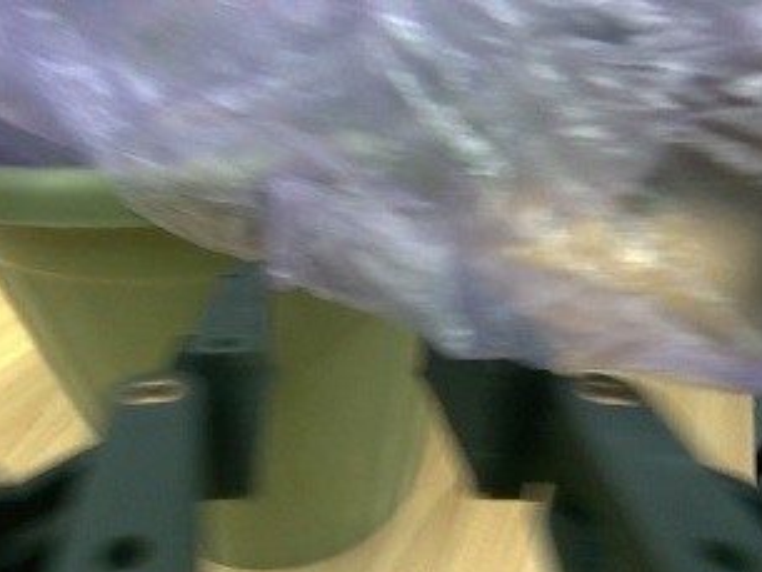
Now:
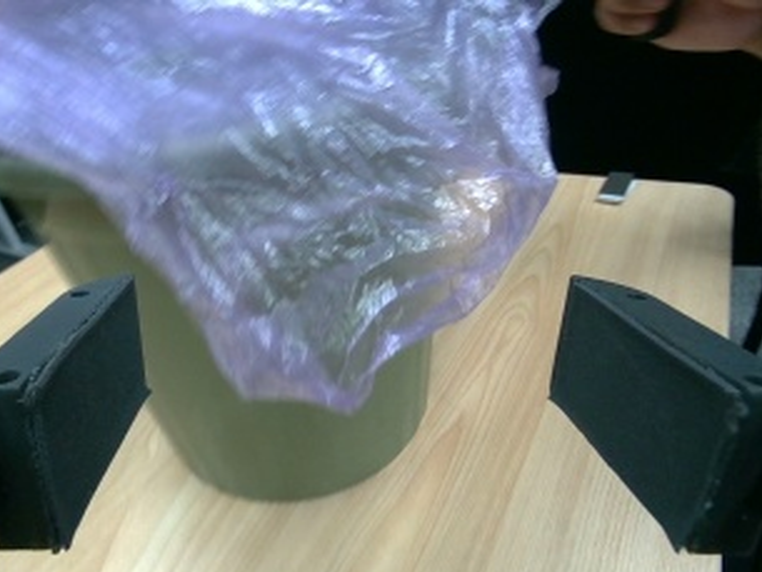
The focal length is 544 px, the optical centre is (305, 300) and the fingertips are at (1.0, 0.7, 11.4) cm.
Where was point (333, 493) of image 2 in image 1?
[314, 563]
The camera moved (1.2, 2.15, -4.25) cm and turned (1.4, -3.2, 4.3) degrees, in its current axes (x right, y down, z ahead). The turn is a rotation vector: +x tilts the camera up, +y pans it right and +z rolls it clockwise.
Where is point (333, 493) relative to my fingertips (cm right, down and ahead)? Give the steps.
Same point in image 1: (314, 563)
Lens distortion: small
Corrected for the turn = (314, 563) rotated by (-1.4, 3.2, -4.3) degrees = (365, 578)
Parallax in y = 578 - 493 = 85 px
Pixels from centre = 578 - 300 = 278 px
Depth = (focal length * move down - pixels from centre * move ahead) / parallax = (544 * 2.15 - 278 * (-4.25)) / 85 = (1169.6 - (-1181.5)) / 85 = 2351.1 / 85 = 27.7 cm
Right of the camera = (x - centre x) * depth / focal length = (333 - 305) * 27.7 / 544 = 1.4 cm
Down from the camera = (y - centre y) * depth / focal length = (493 - 300) * 27.7 / 544 = 9.8 cm
From the fingertips = (right, down, depth) - fingertips = (1.4, 9.8, 27.7) - (1.0, 0.7, 11.4) = (0.4, 9.1, 16.3) cm
Between the fingers? no
